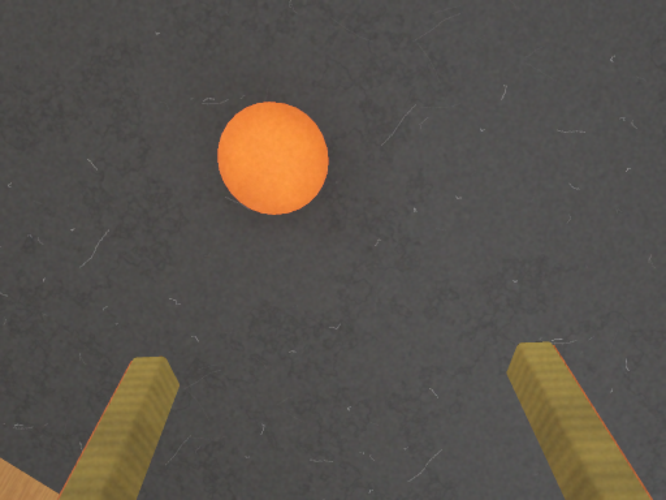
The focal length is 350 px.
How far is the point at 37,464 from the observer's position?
252mm

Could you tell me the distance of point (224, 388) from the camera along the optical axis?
0.237m

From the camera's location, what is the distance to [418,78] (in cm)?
20.4

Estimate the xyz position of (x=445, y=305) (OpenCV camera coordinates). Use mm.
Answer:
(71, 35, 223)

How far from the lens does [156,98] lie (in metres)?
0.212

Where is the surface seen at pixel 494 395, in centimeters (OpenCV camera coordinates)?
(10.5, 9.4, 23.0)

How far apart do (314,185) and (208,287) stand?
0.103 metres

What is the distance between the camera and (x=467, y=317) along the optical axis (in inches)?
8.78

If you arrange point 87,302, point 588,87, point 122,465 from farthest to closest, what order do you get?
point 87,302 > point 588,87 > point 122,465

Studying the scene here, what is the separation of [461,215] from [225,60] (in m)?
0.167

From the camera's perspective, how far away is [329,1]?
201 millimetres

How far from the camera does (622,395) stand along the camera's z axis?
0.741ft

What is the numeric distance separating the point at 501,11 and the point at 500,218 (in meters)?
0.115

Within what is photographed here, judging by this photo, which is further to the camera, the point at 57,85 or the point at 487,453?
the point at 487,453

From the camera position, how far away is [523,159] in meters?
0.208

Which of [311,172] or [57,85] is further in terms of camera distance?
[57,85]

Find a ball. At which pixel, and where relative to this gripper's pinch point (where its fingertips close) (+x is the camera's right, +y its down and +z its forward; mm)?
(272, 158), offset (-30, -77, 48)

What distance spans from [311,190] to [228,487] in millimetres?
217
